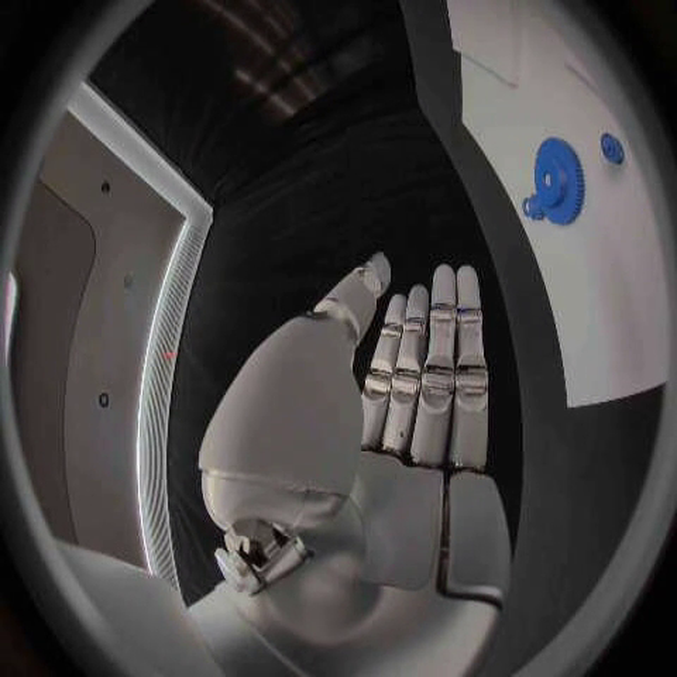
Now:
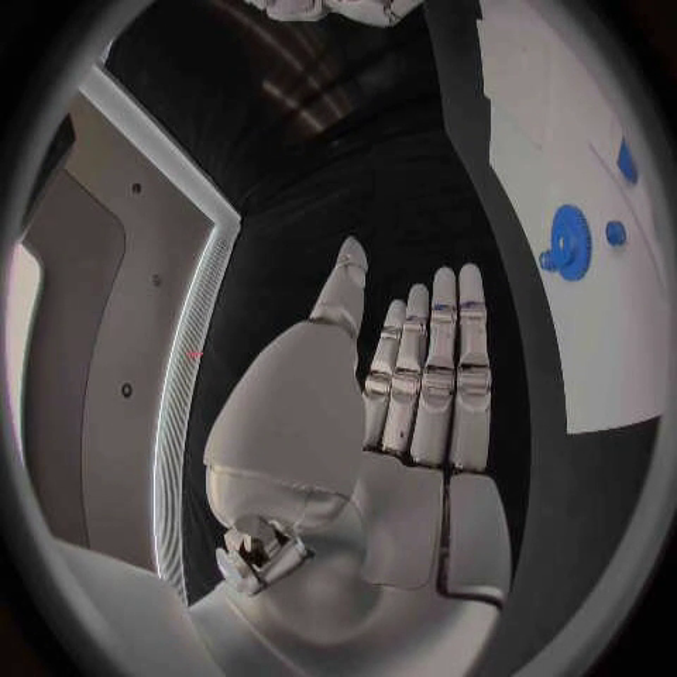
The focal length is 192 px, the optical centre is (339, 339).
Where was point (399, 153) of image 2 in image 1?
[373, 133]
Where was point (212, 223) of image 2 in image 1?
[183, 217]
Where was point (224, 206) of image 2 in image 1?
[196, 199]
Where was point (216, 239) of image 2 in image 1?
[187, 233]
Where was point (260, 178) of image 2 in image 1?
[231, 167]
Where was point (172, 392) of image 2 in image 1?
[150, 396]
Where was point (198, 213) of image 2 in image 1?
[168, 208]
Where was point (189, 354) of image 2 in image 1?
[165, 356]
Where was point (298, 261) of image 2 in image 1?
[270, 248]
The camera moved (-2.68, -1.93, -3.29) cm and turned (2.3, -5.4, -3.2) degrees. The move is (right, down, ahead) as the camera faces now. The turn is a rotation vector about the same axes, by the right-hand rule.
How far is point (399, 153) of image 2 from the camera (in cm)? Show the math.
Same point in image 1: (373, 133)
Lens distortion: too large to triangulate
Depth ≈ 89.8 cm
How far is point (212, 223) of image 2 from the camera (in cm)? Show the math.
Same point in image 1: (183, 217)
Lens distortion: too large to triangulate
Depth ≈ 137.4 cm
